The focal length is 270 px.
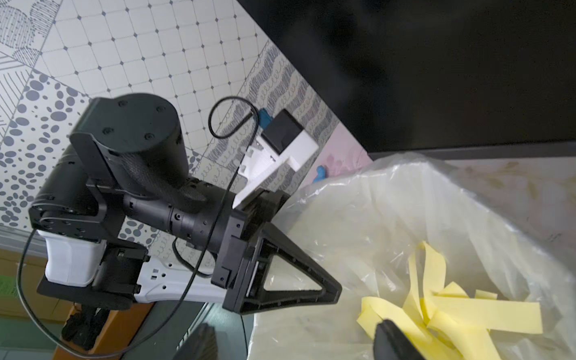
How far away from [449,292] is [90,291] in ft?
1.561

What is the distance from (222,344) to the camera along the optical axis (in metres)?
0.764

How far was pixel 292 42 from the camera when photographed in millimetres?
250

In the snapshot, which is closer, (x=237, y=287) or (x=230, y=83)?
(x=237, y=287)

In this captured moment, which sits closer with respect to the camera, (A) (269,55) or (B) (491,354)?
(B) (491,354)

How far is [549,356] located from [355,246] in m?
0.146

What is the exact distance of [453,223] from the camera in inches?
7.50

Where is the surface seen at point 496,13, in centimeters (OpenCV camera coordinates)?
(11.7, -8.7, 15.2)

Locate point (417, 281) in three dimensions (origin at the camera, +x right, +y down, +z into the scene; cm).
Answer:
(12.6, 9.2, 26.1)

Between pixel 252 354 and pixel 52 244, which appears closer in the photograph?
pixel 252 354

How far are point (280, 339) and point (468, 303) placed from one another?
0.160 m

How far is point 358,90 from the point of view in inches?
10.24

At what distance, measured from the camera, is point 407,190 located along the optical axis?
19.9 cm

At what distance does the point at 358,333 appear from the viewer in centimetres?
27.8

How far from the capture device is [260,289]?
20.9 cm

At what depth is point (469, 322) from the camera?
213 millimetres

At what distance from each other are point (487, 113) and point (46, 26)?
27.39 inches
